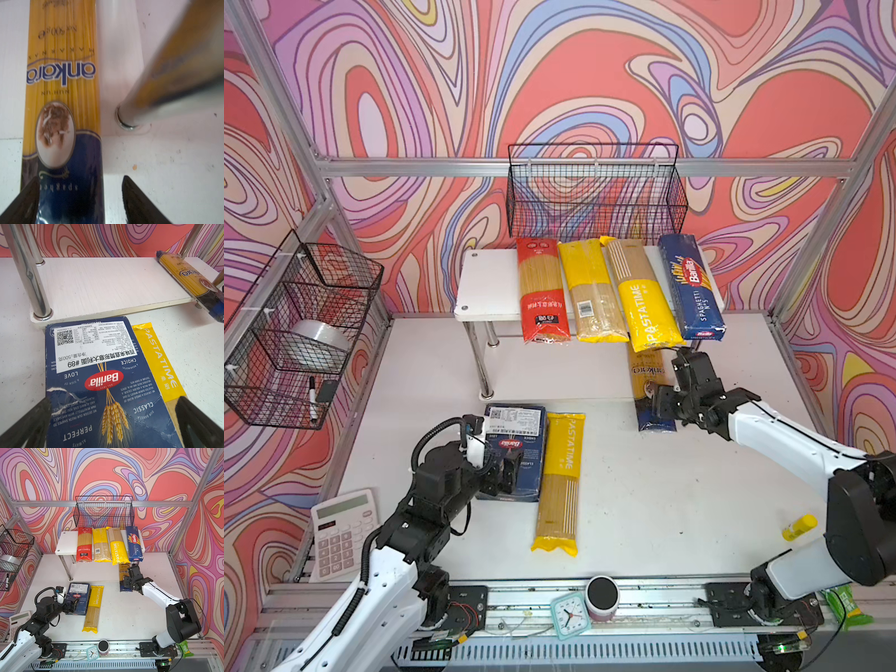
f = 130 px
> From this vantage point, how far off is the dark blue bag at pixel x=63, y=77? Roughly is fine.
About 117 mm
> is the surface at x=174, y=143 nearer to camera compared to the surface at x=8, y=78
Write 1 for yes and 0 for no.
0
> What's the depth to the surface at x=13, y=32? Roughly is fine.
About 159 mm
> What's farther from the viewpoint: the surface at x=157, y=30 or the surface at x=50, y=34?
The surface at x=157, y=30
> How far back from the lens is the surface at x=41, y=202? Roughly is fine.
About 93 mm
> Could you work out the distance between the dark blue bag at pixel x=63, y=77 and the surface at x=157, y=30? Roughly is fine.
About 193 mm
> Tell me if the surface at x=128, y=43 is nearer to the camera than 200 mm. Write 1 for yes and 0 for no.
1
